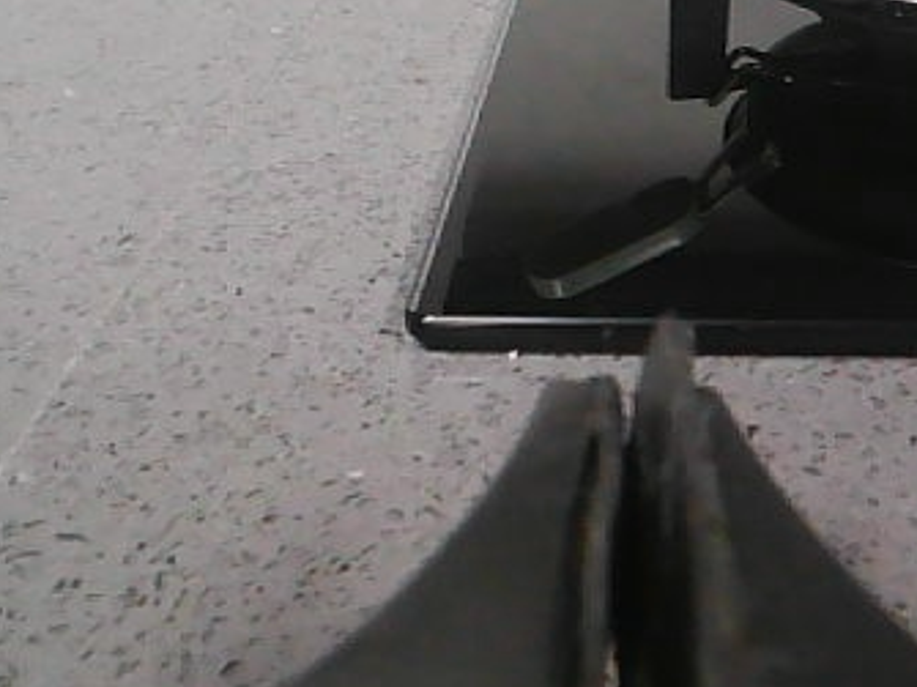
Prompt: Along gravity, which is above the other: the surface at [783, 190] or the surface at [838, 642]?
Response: the surface at [838, 642]

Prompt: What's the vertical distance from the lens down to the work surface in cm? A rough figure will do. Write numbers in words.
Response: fourteen centimetres

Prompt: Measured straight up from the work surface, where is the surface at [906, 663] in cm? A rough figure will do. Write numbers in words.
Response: eight centimetres

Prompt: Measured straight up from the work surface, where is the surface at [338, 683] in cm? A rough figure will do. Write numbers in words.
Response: nine centimetres

